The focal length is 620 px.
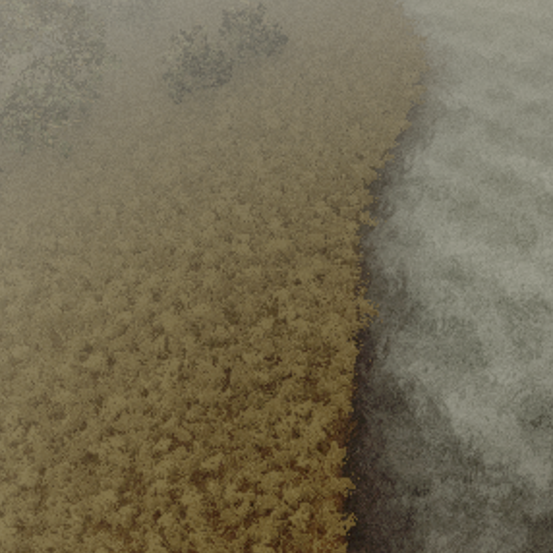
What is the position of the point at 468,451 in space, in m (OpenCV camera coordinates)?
(4.47, 3.95, 15.55)

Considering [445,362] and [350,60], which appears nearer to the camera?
[445,362]

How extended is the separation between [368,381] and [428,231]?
6461 millimetres

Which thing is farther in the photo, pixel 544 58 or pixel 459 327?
pixel 544 58

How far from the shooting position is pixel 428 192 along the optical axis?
22715mm

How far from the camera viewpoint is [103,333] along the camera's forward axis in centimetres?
1974

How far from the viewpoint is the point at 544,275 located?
1902 centimetres

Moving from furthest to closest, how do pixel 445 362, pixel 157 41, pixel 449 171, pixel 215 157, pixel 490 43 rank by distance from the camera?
pixel 157 41 > pixel 490 43 > pixel 215 157 > pixel 449 171 > pixel 445 362

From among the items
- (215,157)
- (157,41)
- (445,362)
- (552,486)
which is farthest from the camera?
(157,41)

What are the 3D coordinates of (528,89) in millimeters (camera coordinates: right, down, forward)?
(10941, -8217, 26534)

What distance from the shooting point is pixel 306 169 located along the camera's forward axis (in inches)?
951

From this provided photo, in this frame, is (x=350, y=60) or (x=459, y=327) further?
(x=350, y=60)

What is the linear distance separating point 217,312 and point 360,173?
7.80m

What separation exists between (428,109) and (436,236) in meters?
8.36

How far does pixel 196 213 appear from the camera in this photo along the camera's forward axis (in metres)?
23.2

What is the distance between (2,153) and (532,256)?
25.0 m

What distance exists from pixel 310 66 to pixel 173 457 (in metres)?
21.6

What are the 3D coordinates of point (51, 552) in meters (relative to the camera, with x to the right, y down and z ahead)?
(-5.34, 6.33, 15.46)

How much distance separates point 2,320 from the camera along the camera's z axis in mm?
21140

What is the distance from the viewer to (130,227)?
2367 centimetres

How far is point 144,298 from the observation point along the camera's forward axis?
20329 millimetres

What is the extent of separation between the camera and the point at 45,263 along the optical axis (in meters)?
22.4

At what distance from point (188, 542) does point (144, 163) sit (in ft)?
55.6
